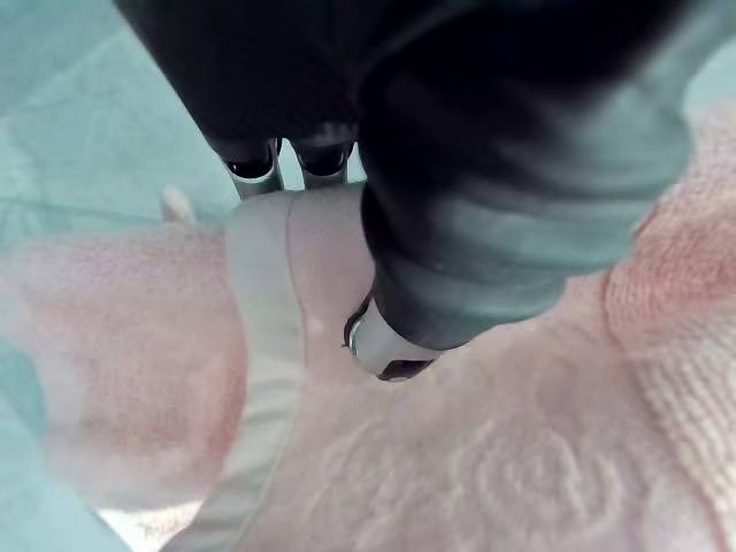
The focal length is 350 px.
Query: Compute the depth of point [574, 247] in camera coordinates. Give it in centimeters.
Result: 6
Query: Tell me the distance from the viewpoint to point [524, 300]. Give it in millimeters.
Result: 74
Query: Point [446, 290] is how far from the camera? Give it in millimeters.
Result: 71
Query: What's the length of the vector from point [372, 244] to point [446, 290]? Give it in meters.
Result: 0.02
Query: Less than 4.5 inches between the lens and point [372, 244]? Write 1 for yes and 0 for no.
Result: 1
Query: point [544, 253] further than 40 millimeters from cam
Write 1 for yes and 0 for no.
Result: 1
